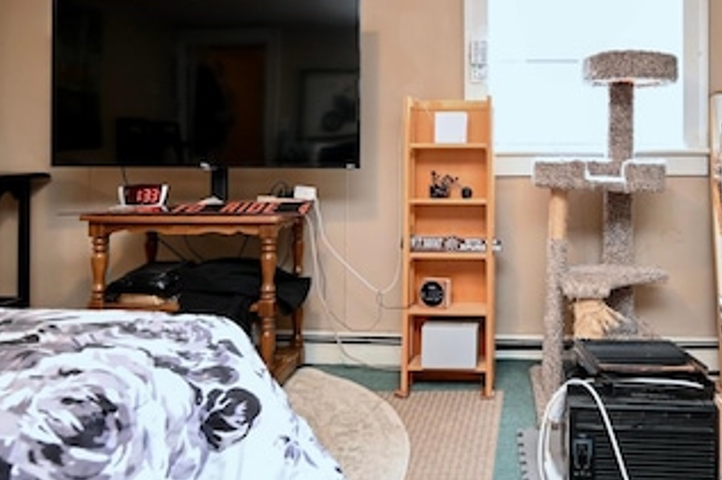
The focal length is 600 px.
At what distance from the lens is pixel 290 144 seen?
105 inches

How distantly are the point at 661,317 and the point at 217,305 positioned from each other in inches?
75.1

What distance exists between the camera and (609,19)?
8.47 ft

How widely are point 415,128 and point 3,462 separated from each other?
2128mm

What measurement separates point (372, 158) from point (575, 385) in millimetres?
1576

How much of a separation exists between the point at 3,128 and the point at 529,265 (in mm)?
2577

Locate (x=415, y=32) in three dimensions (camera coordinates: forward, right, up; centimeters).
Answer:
(276, 27, 96)

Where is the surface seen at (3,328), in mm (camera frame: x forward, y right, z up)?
(1190, -577, -147)

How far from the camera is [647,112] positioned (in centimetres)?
255

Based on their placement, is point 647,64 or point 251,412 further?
point 647,64

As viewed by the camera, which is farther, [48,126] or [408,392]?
[48,126]

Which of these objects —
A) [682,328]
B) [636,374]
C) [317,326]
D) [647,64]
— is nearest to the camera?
[636,374]

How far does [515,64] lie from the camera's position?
106 inches

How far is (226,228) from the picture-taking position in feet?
8.37

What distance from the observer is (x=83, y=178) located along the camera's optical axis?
10.5ft

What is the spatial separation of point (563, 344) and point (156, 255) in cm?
190

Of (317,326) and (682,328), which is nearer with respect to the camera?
(682,328)

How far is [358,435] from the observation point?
216 centimetres

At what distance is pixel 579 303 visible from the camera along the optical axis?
84.7 inches

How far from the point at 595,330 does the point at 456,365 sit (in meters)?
0.65

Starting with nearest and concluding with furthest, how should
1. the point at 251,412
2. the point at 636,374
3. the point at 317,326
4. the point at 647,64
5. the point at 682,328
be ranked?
the point at 251,412 < the point at 636,374 < the point at 647,64 < the point at 682,328 < the point at 317,326

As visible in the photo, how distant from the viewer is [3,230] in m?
3.31

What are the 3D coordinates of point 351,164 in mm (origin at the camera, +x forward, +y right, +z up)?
(2607, -11, 322)
